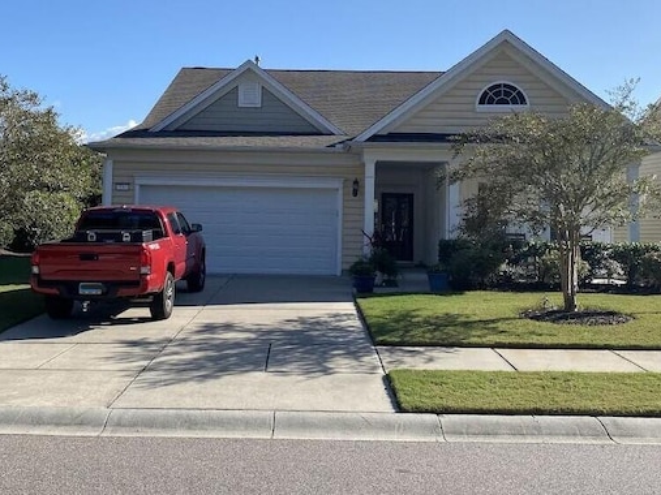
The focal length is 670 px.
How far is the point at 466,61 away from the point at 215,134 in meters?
6.69

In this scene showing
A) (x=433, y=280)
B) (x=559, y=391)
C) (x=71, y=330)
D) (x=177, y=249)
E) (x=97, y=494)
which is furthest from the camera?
(x=433, y=280)

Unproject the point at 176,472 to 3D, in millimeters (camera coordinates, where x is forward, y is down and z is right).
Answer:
(4716, 1589, -1087)

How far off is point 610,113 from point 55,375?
867 cm

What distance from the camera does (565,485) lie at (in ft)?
15.0

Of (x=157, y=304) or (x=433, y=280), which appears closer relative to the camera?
(x=157, y=304)

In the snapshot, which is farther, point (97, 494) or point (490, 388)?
point (490, 388)

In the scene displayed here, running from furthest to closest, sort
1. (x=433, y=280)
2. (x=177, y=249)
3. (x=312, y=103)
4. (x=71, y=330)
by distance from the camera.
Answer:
(x=312, y=103) → (x=433, y=280) → (x=177, y=249) → (x=71, y=330)

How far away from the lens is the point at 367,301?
487 inches

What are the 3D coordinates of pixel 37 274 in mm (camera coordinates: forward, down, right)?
(9762, 391, -4289)

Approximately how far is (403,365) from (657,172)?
21022 millimetres

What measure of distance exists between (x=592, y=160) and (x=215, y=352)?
21.5 ft

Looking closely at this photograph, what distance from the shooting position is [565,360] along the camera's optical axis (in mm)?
8146

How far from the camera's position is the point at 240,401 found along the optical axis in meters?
6.33

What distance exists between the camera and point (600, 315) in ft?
35.6

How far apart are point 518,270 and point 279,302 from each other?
18.2 ft

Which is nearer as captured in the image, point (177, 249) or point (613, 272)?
point (177, 249)

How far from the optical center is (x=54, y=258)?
31.8 ft

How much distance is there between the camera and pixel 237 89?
59.9ft

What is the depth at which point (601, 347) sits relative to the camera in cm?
881

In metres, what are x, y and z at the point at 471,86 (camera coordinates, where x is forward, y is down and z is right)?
(16.64, -4.02, 3.51)

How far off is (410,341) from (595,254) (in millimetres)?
7619

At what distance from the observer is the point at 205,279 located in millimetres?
15667
